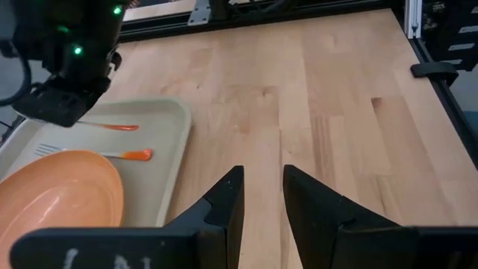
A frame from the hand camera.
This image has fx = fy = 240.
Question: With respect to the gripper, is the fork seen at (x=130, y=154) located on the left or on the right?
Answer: left

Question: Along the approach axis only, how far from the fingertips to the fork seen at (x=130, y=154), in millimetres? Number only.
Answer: 262

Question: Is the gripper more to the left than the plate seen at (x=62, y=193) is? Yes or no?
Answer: no

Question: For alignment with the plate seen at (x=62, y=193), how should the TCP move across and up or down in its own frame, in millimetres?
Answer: left: 288; down: 153

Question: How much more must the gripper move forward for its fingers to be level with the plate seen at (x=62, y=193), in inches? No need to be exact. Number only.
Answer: 9

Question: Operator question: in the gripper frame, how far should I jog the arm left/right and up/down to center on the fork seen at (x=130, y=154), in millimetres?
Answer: left: 192; down: 105

